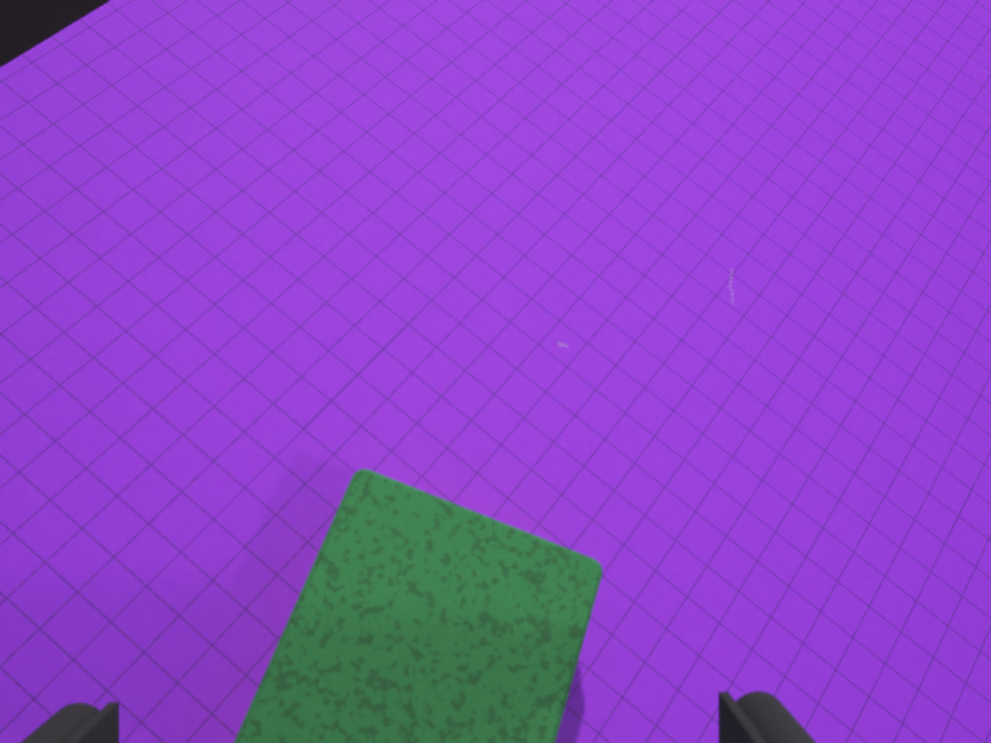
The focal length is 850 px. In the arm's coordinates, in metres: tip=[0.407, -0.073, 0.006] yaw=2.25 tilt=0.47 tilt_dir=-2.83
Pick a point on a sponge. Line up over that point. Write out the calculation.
Sponge: at (426, 629)
Where the gripper would land: (407, 736)
Gap right in the picture ~ 0.003 m
Gap up in the picture ~ 0.020 m
Picture right, in the arm's axes = (cos(yaw), sin(yaw)) = (cos(2.25), sin(2.25)) = (-0.628, 0.778)
Picture up, in the arm's axes = (-sin(yaw), cos(yaw)) = (-0.778, -0.628)
Move = gap right * picture right + gap up * picture up = 0.003 * (-0.628, 0.778) + 0.020 * (-0.778, -0.628) = (-0.017, -0.010) m
Target = tip + move = (0.407, -0.073) + (-0.017, -0.010) = (0.390, -0.083) m
Distance to move = sqrt((-0.017)**2 + (-0.010)**2) = 0.01972 m
Lined up to begin with (within 0.02 m)? 0.01972 < 0.02, so yes
